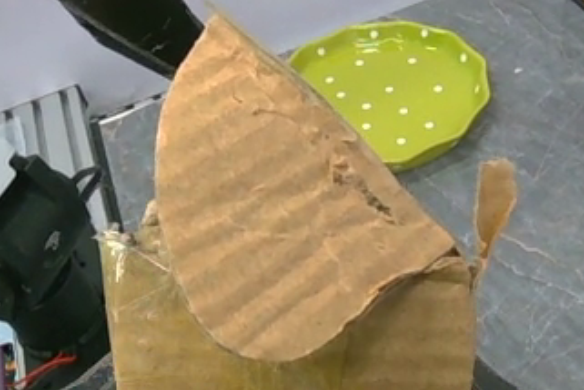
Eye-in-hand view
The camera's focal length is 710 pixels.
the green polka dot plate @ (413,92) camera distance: 627 mm
